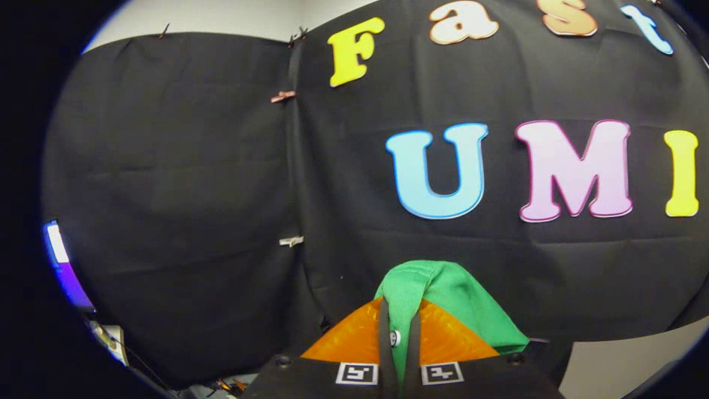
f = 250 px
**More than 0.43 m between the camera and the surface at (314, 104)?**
yes

